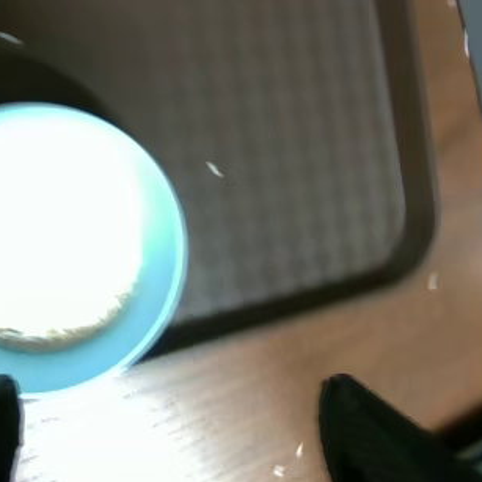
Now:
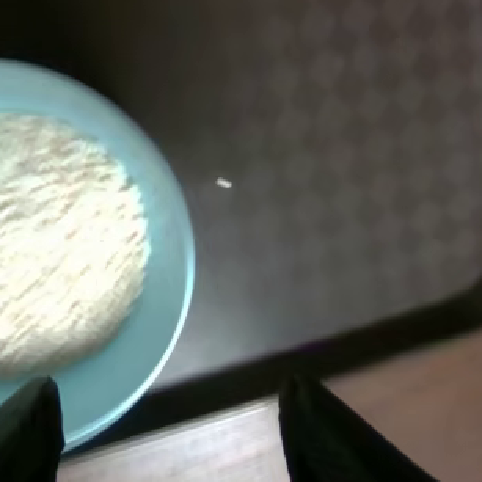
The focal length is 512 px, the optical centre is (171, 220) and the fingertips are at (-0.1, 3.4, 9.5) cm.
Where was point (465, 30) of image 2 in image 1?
[371, 80]
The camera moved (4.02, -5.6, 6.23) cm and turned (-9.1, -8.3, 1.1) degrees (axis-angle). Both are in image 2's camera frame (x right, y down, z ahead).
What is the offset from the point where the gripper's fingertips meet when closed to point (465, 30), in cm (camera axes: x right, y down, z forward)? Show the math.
Match in image 1: (371, 80)
Lens distortion: small
Without the rotation = (371, 80) rotated by (9.1, 8.3, -1.1) degrees = (475, -32)
Parallax in y = -32 - 30 = -62 px
Pixels from centre = -32 - 220 = -252 px
Depth = (focal length * move down - pixels from centre * move ahead) / parallax = (512 * (-5.6) - (-252) * 6.23) / (-62) = (-2867.2 - (-1569.96)) / (-62) = -1297.24 / (-62) = 20.9 cm
Right of the camera: about 12.1 cm
Down from the camera: about -7.9 cm
From the fingertips = (right, down, depth) - fingertips = (12.1, -7.9, 20.9) - (-0.1, 3.4, 9.5) = (12.2, -11.3, 11.4) cm
Between the fingers? no
